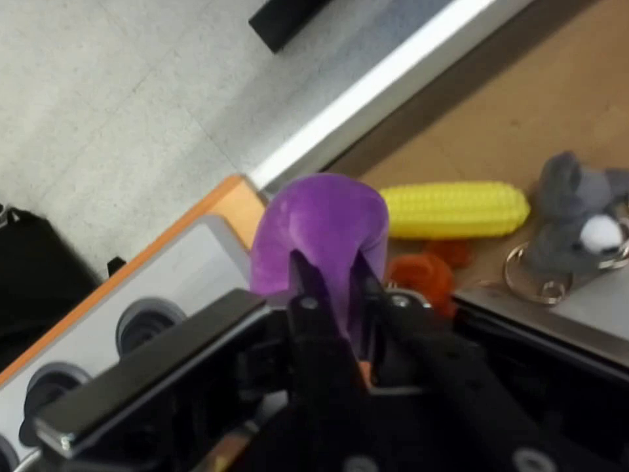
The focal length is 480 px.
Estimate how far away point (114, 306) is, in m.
0.268
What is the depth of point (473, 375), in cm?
9.0
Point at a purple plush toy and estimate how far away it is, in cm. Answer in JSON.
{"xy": [326, 217], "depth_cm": 15.9}
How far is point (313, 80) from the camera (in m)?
0.779
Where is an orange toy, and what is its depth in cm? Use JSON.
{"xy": [420, 273], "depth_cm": 25.8}
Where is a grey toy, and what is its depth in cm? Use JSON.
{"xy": [583, 194], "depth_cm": 23.9}
